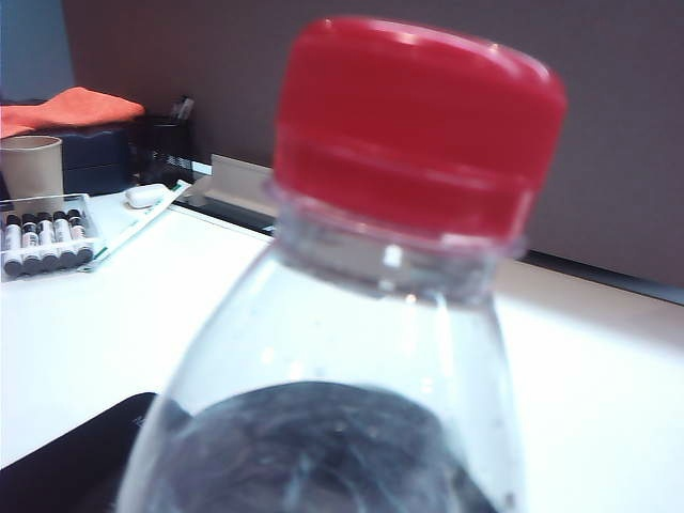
### distance camera the spot at (44, 335)
a) 639 mm
b) 389 mm
b

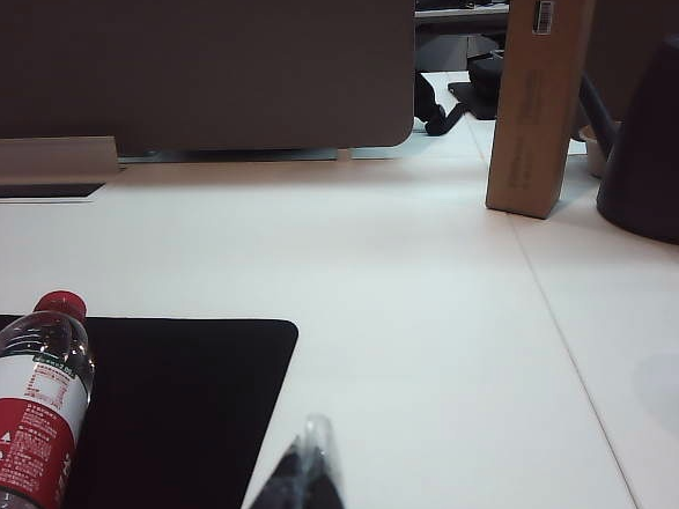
### distance camera the spot at (348, 214)
a) 403 mm
b) 592 mm
b

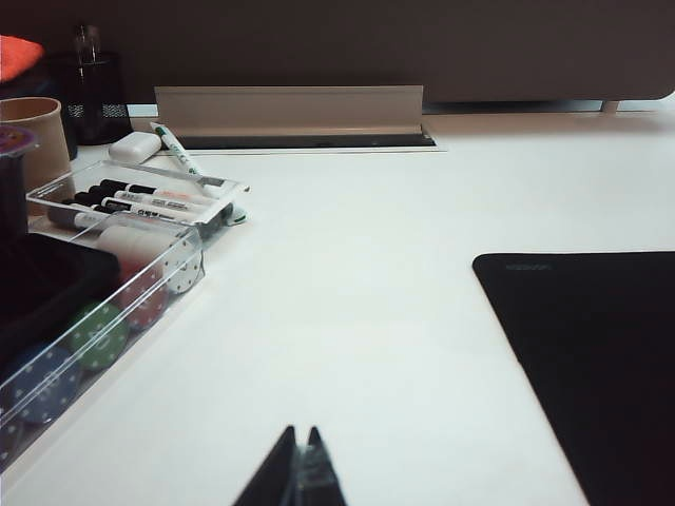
### distance camera the spot at (154, 158)
a) 260 mm
b) 384 mm
c) 567 mm
d) 837 mm
c

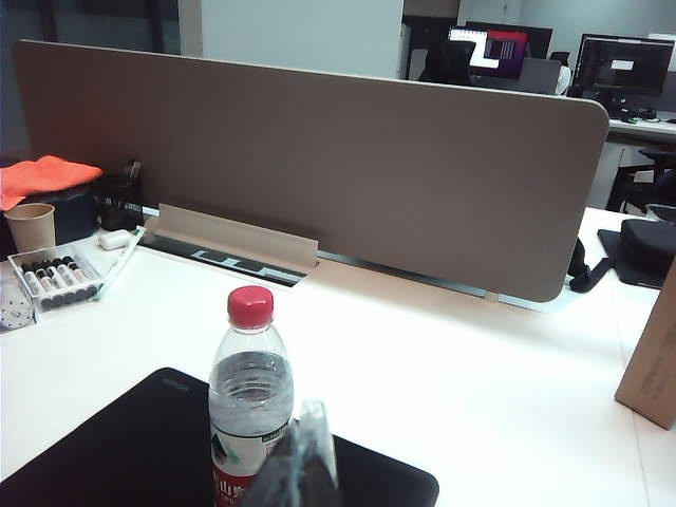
### distance camera the spot at (529, 389)
a) 113 mm
b) 623 mm
c) 200 mm
d) 353 mm
b

